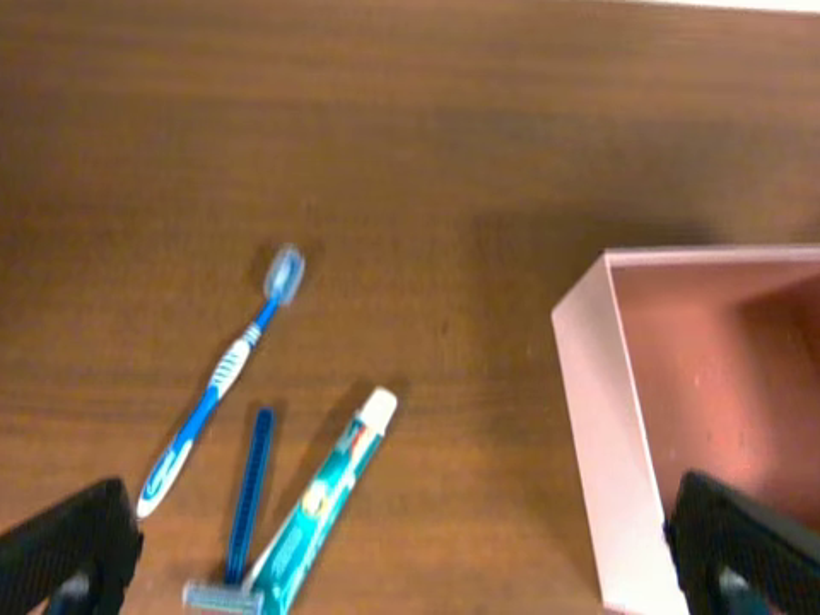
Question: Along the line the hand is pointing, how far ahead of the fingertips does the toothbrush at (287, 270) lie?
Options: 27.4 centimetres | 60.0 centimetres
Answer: 27.4 centimetres

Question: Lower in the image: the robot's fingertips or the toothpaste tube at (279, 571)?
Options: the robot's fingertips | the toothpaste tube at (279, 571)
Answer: the toothpaste tube at (279, 571)

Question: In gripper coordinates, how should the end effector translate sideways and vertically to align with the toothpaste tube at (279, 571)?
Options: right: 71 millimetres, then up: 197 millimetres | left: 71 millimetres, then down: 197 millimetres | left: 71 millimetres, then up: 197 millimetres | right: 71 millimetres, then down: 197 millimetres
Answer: left: 71 millimetres, then down: 197 millimetres

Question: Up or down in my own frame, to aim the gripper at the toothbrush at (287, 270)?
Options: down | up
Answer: down

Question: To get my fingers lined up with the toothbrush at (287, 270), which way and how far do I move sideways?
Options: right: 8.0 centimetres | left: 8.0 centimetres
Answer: left: 8.0 centimetres

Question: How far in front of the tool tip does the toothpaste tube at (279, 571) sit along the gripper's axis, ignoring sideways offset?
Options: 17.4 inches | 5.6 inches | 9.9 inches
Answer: 5.6 inches

